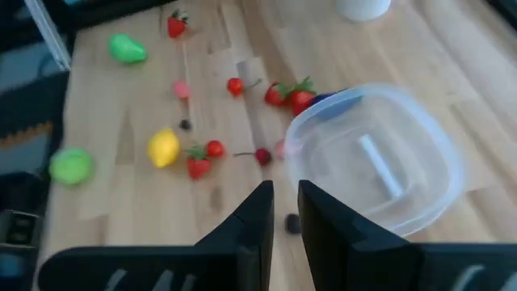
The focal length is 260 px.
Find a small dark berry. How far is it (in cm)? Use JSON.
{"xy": [293, 229], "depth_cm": 30.2}
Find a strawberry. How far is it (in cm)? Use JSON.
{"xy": [198, 162], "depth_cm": 34.6}
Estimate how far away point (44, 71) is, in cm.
52.0
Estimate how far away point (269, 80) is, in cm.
41.8
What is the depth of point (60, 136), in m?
0.436
